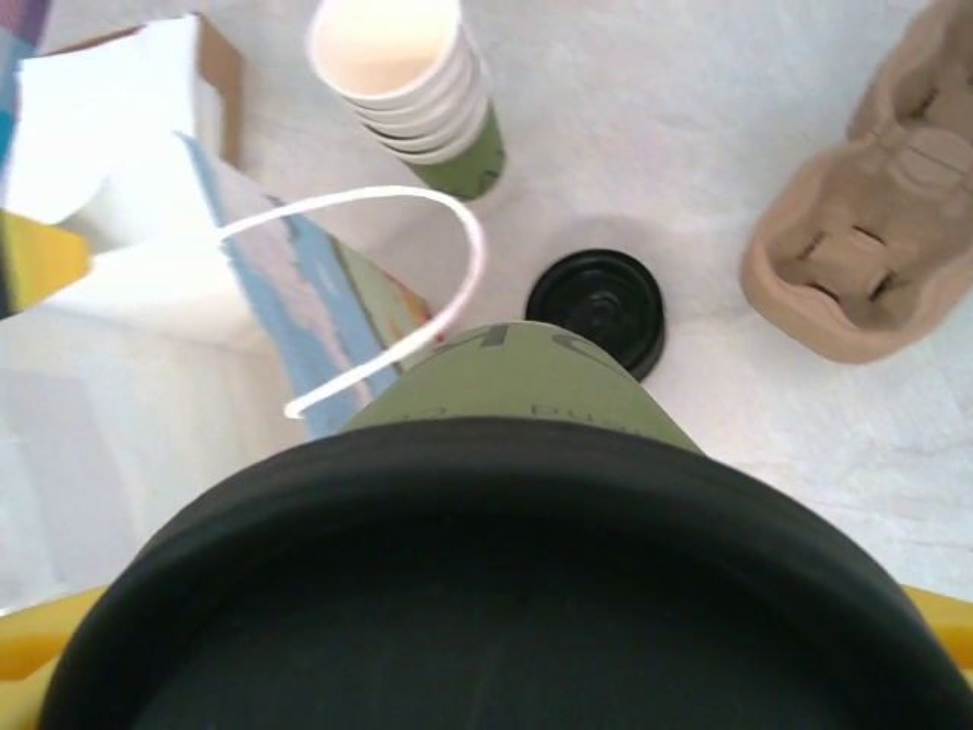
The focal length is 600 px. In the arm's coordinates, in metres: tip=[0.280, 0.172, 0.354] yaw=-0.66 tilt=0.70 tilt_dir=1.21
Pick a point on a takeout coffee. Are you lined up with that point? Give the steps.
Takeout coffee: at (503, 578)
Where the gripper would land if lowered straight down: (489, 592)
Offset right in the picture ≈ 0.012 m
Offset up in the picture ≈ 0.008 m
Picture right, in the arm's axes = (cos(yaw), sin(yaw)) = (cos(-0.66), sin(-0.66)) = (0.790, -0.613)
Picture up, in the arm's axes = (-sin(yaw), cos(yaw)) = (0.613, 0.790)
Move = offset right * picture right + offset up * picture up = 0.012 * (0.790, -0.613) + 0.008 * (0.613, 0.790) = (0.014, -0.001) m
Goal = tip + move = (0.280, 0.172) + (0.014, -0.001) = (0.294, 0.171) m
Distance to move = sqrt(0.014^2 + (-0.001)^2) = 0.014 m
Lined up (within 0.02 m)? 0.014 < 0.02, so yes
